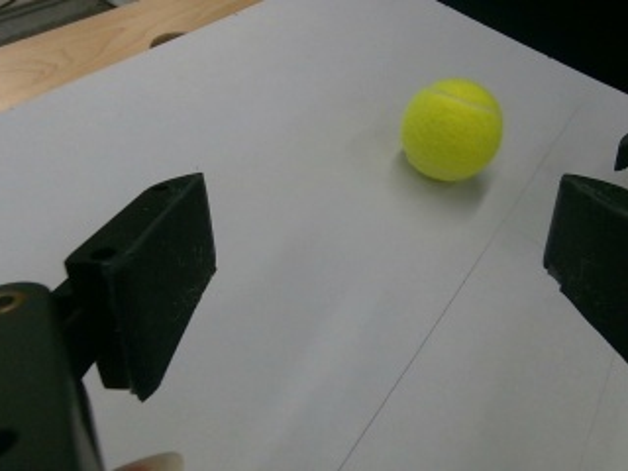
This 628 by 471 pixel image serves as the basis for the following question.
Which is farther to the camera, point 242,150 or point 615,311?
point 242,150

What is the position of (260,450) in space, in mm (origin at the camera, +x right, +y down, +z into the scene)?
(-23, 92, 184)

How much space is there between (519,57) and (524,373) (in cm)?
34.0

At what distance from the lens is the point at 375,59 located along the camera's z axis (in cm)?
38.6

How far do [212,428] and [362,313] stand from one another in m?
0.091

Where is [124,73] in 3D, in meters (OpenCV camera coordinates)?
(-0.141, -0.122, 0.330)

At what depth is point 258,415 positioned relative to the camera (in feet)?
0.632

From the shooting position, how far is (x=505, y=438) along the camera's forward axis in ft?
0.642

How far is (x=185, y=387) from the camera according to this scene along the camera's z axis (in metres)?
0.197

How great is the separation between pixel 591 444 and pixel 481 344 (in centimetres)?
6.9

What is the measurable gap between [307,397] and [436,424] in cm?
6.3

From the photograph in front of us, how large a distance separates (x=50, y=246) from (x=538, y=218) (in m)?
0.301

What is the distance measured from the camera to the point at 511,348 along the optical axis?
224mm

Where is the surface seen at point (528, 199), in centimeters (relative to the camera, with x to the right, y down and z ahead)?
(15.7, -2.7, 29.7)

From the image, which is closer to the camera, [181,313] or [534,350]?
[181,313]

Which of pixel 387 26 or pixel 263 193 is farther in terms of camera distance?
pixel 387 26

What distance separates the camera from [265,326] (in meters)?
0.218

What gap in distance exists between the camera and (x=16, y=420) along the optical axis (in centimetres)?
5.0

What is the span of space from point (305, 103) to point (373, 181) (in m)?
0.094

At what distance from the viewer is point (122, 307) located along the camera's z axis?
0.071 meters

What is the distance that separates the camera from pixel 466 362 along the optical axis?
0.217 meters

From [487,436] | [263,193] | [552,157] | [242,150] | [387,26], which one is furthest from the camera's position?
[387,26]

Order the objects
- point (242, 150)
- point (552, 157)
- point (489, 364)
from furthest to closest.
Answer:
point (552, 157) → point (242, 150) → point (489, 364)
